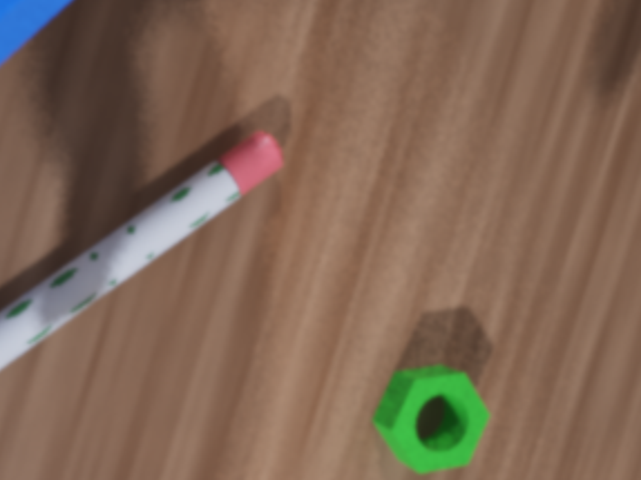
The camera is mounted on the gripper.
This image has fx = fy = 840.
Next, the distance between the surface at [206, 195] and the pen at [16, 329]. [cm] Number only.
4.0
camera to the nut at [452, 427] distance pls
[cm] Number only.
17.5
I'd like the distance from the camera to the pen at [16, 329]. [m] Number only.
0.141
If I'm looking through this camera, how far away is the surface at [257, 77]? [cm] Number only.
16.3
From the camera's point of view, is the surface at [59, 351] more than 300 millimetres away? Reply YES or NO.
NO
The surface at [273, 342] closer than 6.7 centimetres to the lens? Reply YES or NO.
NO
